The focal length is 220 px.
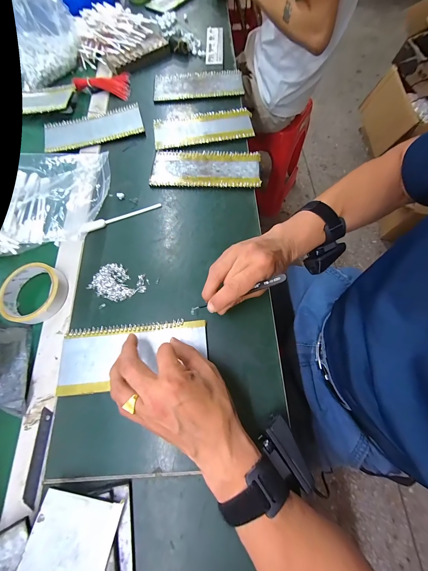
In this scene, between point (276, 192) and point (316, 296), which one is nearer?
point (316, 296)

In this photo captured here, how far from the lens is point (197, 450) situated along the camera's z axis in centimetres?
20.6

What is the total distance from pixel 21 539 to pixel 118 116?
657 mm

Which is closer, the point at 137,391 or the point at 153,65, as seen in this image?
the point at 137,391

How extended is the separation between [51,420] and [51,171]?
41.7 centimetres

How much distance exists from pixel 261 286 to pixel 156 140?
1.250 ft

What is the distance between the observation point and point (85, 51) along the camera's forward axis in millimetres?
523

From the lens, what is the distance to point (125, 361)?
233 millimetres

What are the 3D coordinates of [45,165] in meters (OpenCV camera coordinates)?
(-0.313, -0.222, 0.409)

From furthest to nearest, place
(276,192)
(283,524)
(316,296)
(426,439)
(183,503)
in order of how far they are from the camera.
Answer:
(276,192) → (316,296) → (183,503) → (426,439) → (283,524)

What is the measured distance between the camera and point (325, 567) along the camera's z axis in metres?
0.177

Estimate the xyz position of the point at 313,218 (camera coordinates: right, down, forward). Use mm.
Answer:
(144, -96, 313)

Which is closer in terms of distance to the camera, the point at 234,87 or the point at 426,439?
the point at 426,439

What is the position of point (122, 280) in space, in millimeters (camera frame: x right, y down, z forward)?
(-144, -8, 342)

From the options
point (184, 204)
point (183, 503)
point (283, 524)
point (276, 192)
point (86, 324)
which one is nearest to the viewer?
point (283, 524)

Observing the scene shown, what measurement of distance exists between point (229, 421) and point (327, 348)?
0.887 feet

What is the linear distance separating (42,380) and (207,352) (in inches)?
8.97

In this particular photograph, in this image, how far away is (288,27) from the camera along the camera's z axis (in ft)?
1.918

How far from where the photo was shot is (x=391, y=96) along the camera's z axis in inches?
46.86

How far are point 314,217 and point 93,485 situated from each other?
1.444ft

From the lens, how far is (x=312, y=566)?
176mm

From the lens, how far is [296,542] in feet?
0.598

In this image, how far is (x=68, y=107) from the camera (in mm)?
475
